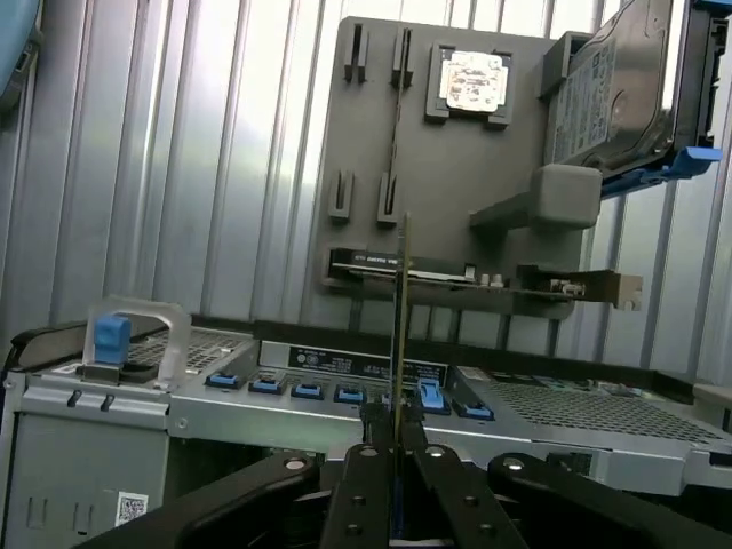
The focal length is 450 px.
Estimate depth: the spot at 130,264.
0.352 m.

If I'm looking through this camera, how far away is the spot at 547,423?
It's 0.220 m away.

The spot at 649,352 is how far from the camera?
0.362 m or so.

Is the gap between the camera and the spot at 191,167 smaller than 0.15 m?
no

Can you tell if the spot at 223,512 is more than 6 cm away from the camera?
yes

